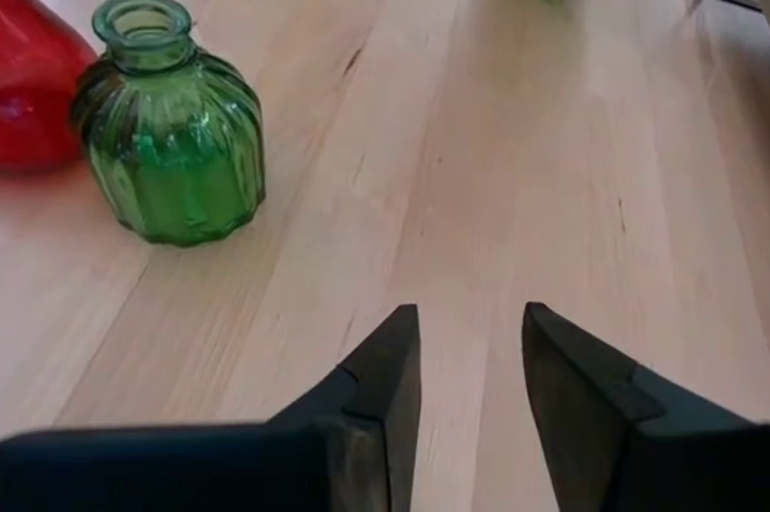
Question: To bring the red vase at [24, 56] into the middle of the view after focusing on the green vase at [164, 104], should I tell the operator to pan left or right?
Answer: left

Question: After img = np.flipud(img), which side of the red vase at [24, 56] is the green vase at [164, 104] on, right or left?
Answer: right

